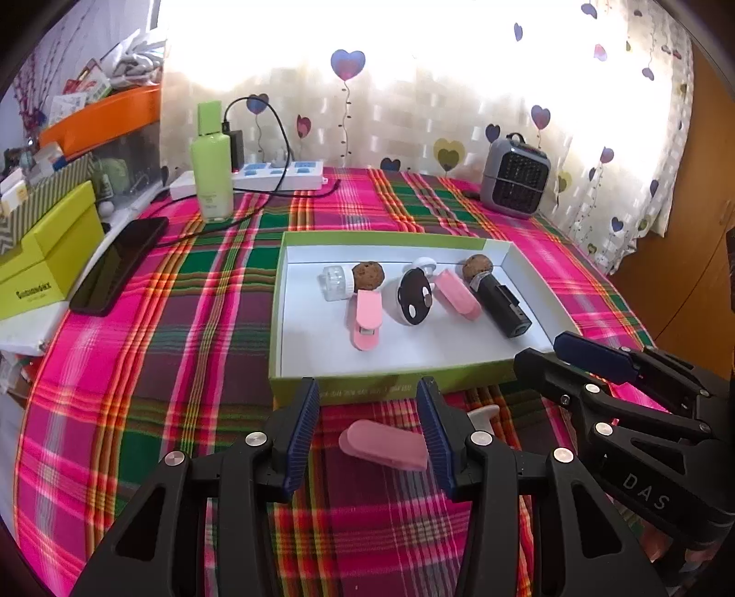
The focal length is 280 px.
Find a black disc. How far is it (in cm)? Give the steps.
Pixel: (416, 296)
Opposite edges: (405, 271), (424, 319)
Size in the image = √((424 - 405)² + (319 - 271)²) = 52 px
Real size ≈ 4.2 cm
Depth = focal length × real size / size in the image = 280 × 4.2 / 52 = 22.6 cm
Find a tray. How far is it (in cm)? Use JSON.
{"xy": [395, 388], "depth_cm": 16.2}
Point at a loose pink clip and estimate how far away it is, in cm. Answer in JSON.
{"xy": [384, 447], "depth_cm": 13.2}
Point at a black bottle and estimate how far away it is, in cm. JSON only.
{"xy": [499, 303], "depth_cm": 22.7}
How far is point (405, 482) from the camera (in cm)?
13.9
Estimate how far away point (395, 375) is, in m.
0.149
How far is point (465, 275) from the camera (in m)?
0.264
